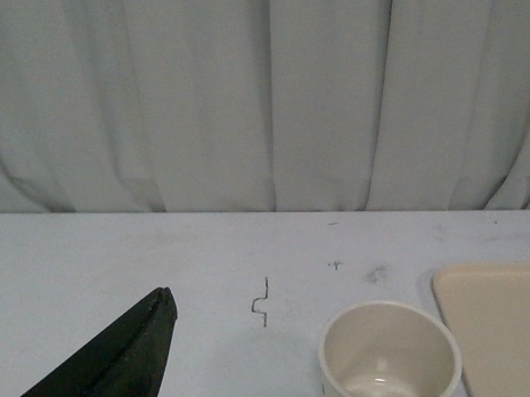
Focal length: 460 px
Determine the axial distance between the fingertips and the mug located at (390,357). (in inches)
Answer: 7.0
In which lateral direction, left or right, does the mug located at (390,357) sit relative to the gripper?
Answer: right
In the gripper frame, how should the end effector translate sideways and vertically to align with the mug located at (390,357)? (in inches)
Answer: right by 2.3, down by 9.0
